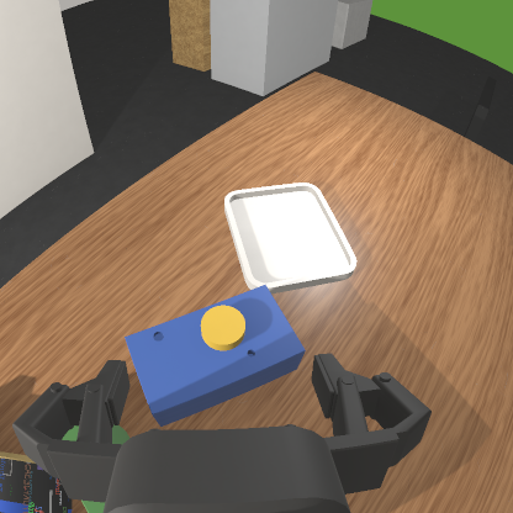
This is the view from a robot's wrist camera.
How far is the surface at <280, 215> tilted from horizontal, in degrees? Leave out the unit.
0
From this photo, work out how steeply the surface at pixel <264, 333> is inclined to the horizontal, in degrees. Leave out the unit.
0
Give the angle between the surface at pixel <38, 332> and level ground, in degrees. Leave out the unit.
0
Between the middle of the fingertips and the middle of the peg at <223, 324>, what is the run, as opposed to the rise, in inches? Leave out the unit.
3.4
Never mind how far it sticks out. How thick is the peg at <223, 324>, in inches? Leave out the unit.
1.4
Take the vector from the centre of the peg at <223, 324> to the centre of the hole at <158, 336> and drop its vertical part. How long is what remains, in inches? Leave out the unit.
2.1
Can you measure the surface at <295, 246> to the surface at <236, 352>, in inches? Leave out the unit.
6.4
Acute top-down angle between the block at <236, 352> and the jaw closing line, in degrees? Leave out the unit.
22
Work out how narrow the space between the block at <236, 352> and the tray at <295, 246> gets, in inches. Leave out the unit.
0.6
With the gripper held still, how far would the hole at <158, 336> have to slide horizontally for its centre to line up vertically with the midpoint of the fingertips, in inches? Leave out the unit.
3.8
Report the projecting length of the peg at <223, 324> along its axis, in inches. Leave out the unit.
0.4
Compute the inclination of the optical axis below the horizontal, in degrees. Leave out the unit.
51
